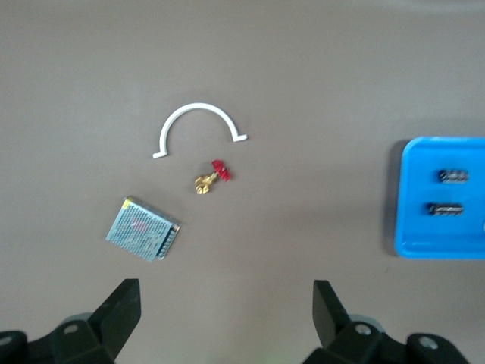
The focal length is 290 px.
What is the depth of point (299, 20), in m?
0.602
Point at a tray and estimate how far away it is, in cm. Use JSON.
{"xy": [413, 197], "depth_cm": 65.4}
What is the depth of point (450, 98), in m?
0.627
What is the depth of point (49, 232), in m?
0.656
